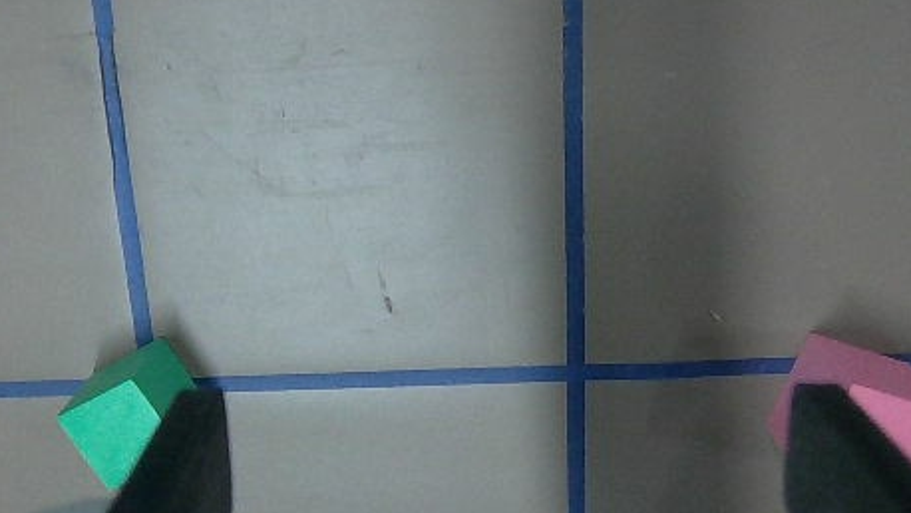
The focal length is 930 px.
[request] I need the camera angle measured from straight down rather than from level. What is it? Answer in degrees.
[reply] approximately 20°
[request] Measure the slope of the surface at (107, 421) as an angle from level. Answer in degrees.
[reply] approximately 2°
